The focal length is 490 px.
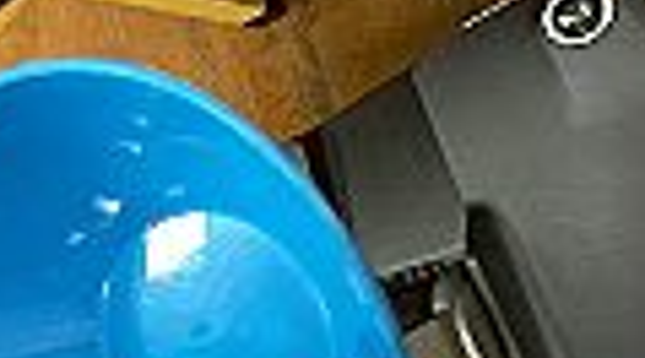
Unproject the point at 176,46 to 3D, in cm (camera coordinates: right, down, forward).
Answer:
(-37.8, -34.4, 124.3)

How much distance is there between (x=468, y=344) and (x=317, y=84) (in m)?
0.657

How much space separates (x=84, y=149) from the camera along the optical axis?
0.498ft

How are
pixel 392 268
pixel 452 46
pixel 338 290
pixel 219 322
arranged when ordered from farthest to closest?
pixel 392 268 > pixel 452 46 > pixel 219 322 > pixel 338 290

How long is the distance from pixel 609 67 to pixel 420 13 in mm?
446

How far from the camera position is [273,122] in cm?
107.2

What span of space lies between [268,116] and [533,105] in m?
0.677

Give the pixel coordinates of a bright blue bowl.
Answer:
[121, 268]

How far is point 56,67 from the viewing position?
0.123 metres

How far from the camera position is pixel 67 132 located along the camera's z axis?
14.5 centimetres

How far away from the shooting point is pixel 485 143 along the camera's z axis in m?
0.519

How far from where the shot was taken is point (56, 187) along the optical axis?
0.526 feet

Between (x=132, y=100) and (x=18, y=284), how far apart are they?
0.086 metres

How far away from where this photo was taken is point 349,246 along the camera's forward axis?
112 millimetres

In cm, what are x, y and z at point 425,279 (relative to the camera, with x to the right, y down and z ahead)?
(10.4, 10.2, 50.6)

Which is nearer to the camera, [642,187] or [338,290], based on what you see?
[338,290]

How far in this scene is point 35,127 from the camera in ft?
0.465

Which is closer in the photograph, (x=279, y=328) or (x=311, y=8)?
(x=279, y=328)
